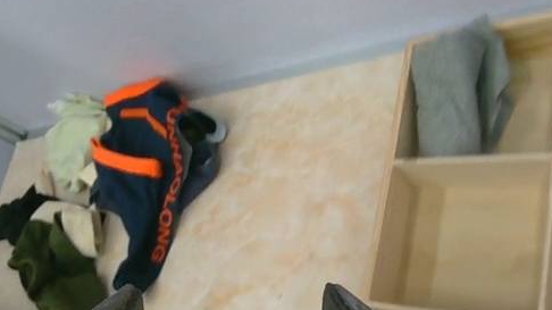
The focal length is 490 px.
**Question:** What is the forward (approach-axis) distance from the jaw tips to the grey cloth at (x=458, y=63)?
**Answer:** 23.5 centimeters

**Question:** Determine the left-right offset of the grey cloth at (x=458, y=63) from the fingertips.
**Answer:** right: 15.6 centimeters

